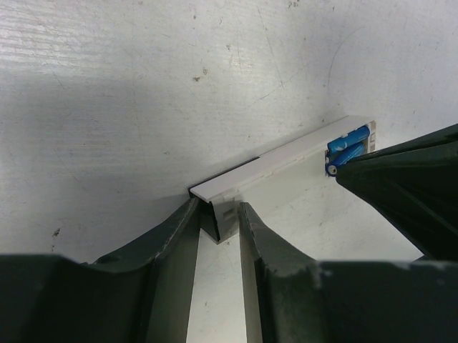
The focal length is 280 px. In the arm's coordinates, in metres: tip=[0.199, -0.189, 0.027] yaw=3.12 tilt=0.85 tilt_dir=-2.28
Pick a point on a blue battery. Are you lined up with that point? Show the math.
Blue battery: pixel (356, 149)
Spot straight below the gripper: (218, 207)
Offset right in the picture ≈ 0.109 m
Offset up in the picture ≈ 0.022 m
Picture right, in the arm's axes = (cos(yaw), sin(yaw)) = (cos(3.12), sin(3.12)) = (-1.000, 0.022)
Picture up, in the arm's axes = (-sin(yaw), cos(yaw)) = (-0.022, -1.000)
Move = offset right × picture right + offset up × picture up = 0.109 × (-1.000, 0.022) + 0.022 × (-0.022, -1.000) = (-0.109, -0.020) m
New position = tip + move = (0.199, -0.189) + (-0.109, -0.020) = (0.090, -0.209) m
Distance to move = √((-0.109)² + (-0.020)²) = 0.111 m
Lined up (within 0.02 m)? 0.111 ≥ 0.02, so no
